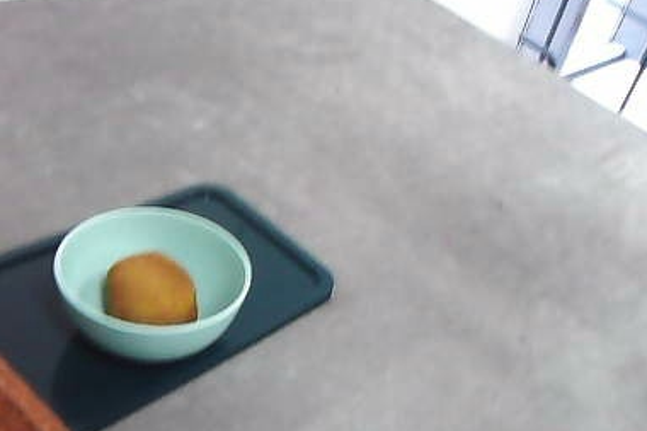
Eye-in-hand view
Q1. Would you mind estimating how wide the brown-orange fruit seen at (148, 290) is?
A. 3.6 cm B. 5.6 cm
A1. B

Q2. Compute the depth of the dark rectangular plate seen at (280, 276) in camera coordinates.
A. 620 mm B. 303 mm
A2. A

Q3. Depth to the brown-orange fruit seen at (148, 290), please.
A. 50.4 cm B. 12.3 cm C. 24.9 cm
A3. A

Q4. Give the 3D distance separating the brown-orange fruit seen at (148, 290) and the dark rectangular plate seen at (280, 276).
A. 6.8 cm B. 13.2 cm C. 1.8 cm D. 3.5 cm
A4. B

